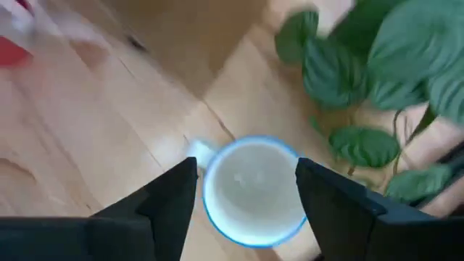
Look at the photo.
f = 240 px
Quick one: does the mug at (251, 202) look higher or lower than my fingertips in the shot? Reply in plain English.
In the shot, the mug at (251, 202) appears lower than the fingertips.

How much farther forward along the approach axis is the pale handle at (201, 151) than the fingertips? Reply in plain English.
The approach depth from the fingertips to the pale handle at (201, 151) is about 0.171 metres.

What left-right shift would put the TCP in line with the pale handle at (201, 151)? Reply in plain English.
Centering the tool tip on the pale handle at (201, 151) calls for a sideways translation of 0.048 metres to the left.

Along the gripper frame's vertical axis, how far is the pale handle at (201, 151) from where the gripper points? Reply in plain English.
The up/down offset of the pale handle at (201, 151) from the tool axis, in gripper coordinates, is 0.071 metres down.

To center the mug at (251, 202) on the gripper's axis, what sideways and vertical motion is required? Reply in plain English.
The alignment correction needed for the mug at (251, 202) in gripper coordinates is 0.006 metres to the right and 0.069 metres down.

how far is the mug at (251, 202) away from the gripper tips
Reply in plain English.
The mug at (251, 202) lies roughly 0.096 metres from the fingertips.

